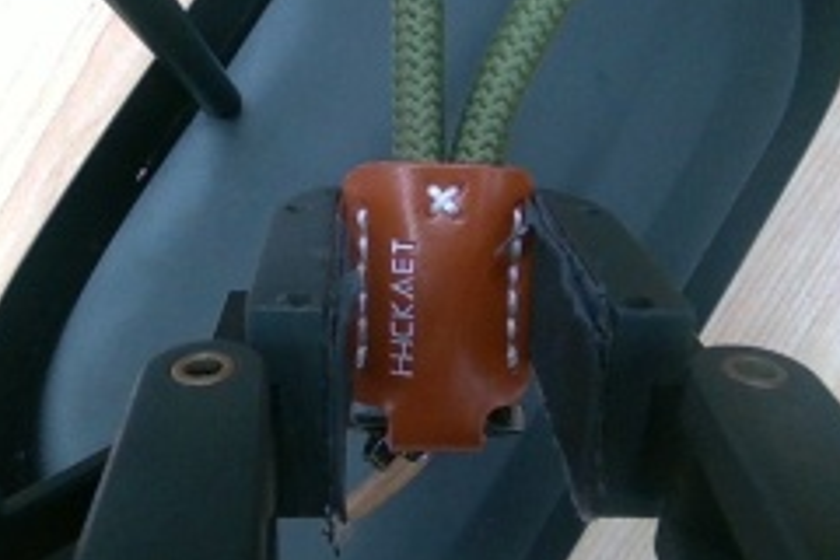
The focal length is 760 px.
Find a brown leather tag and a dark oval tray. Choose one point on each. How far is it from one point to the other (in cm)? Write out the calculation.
Brown leather tag: at (435, 309), depth: about 9.4 cm
Dark oval tray: at (733, 5), depth: about 21.8 cm
Gap across the image: about 12.4 cm
Depth gap = 21.8 - 9.4 = 12.4 cm
Straight-line distance = sqrt(gap across the image^2 + depth gap^2) = sqrt(12.4^2 + 12.4^2) = 17.5 cm
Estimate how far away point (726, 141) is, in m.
0.215
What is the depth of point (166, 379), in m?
0.074
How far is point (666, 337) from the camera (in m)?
0.078
